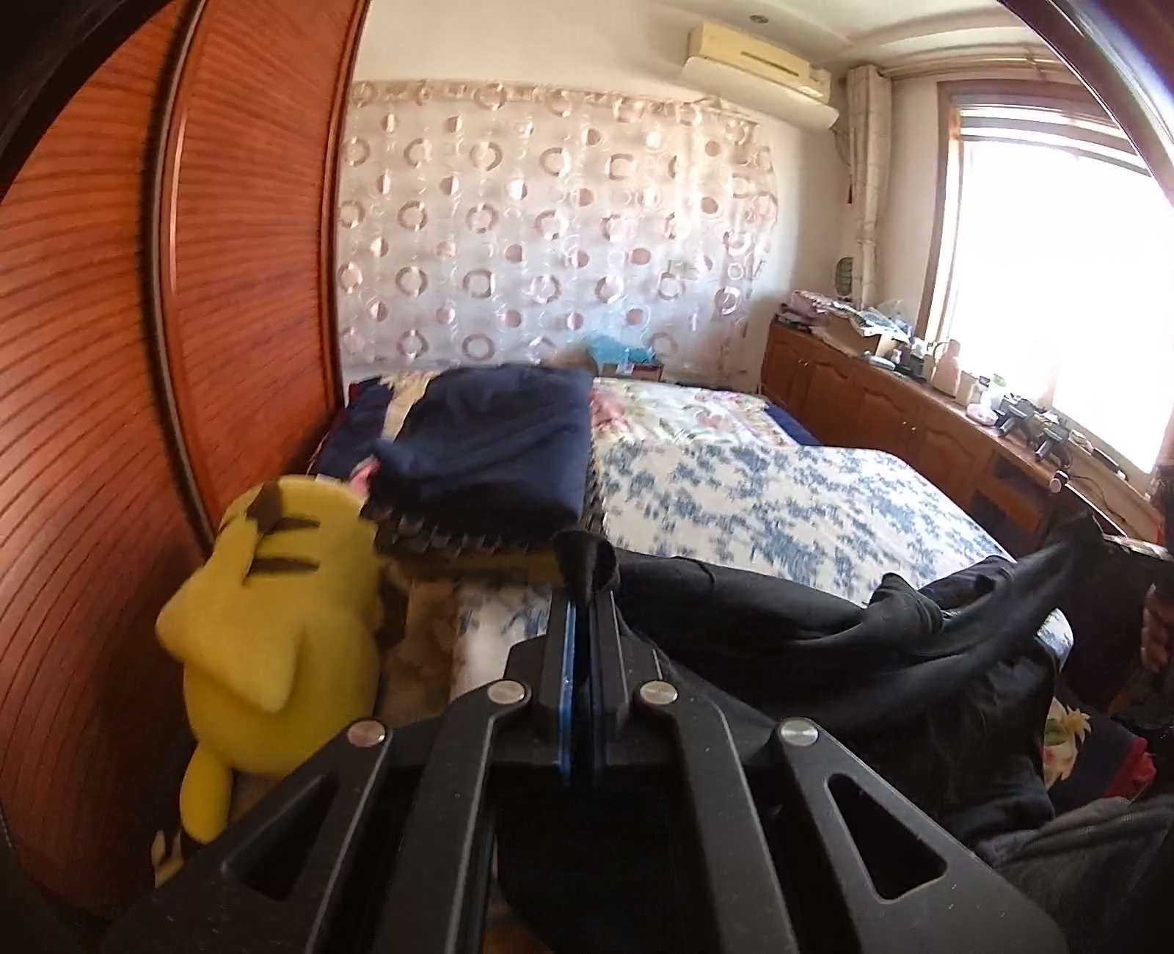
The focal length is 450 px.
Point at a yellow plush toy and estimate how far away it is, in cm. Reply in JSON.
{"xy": [271, 630], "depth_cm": 32.1}
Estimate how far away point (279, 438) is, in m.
0.84
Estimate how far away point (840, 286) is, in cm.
210.4
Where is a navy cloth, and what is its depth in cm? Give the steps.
Location: (491, 452)
Edges: (376, 442), (589, 457)
Size in pixels = sqrt((589 - 376)**2 + (457 - 442)**2) = 214 px
Actual size ~ 15.8 cm
Distance from the camera = focal length * actual size / size in pixels = 450 * 15.8 / 214 = 33.2 cm
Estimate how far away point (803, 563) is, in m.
0.38
